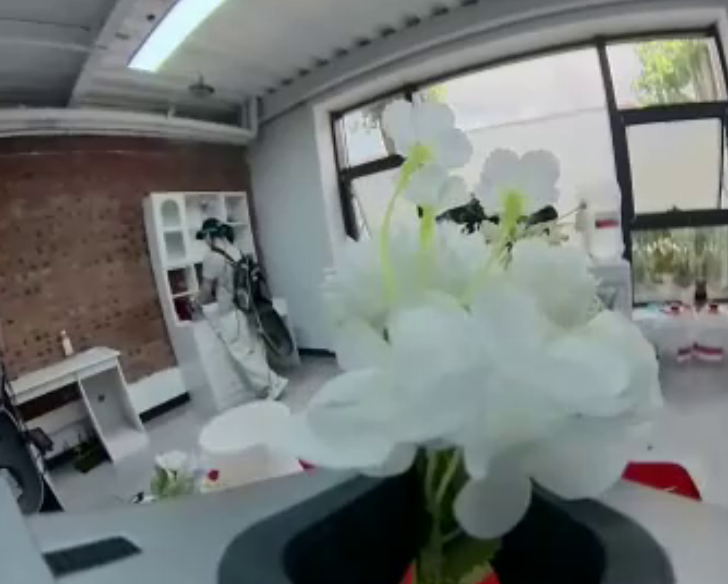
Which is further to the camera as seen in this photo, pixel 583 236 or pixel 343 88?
pixel 343 88

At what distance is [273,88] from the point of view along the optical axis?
323.8cm

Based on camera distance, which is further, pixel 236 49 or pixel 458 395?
pixel 236 49

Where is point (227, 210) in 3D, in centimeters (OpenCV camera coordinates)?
(-146.4, -84.8, 352.3)

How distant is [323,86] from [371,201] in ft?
4.022

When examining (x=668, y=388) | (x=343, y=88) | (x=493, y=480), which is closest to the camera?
(x=493, y=480)

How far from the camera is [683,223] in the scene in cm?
169.6

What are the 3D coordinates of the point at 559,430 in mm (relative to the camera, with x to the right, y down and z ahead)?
(42, 32, 61)

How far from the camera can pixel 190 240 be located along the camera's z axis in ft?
10.177

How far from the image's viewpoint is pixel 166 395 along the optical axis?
3059 millimetres

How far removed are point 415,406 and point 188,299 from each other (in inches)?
139.03

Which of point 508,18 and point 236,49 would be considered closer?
point 508,18

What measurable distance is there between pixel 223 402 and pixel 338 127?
2887 millimetres

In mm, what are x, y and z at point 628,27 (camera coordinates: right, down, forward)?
(1791, -2031, 1512)

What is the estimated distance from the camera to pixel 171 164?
320.3cm

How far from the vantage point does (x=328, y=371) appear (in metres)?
3.300

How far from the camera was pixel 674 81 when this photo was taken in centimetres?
149.0

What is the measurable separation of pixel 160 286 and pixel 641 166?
4.212m

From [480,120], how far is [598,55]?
3.701 ft

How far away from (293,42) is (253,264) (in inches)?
72.95

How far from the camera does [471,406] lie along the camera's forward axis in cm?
6.7

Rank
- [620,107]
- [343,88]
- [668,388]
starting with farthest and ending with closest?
[343,88]
[620,107]
[668,388]

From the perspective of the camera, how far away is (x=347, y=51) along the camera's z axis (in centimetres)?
268.2
